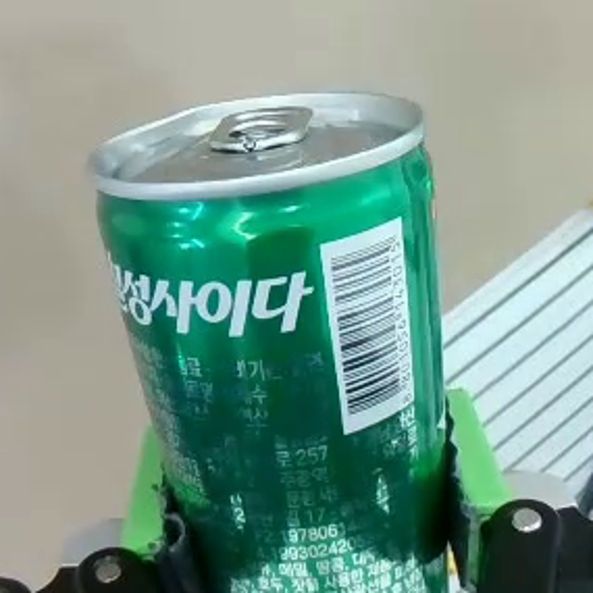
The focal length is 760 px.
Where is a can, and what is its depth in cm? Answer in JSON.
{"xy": [269, 221], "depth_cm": 9.5}
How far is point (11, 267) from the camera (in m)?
0.354
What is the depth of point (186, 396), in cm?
10.7
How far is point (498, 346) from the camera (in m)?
0.615
